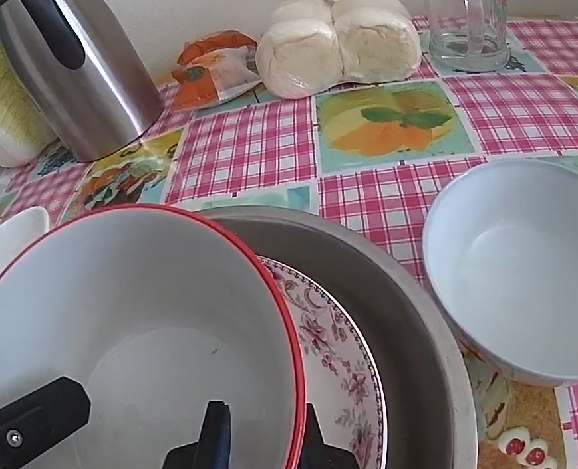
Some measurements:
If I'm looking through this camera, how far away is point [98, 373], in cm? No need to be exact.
14 cm
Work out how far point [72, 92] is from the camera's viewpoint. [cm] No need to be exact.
35 cm
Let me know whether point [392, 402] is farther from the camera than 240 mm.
No
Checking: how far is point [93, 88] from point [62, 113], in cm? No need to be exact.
4 cm
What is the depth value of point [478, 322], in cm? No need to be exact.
16 cm
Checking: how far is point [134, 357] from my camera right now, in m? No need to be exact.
0.14 m
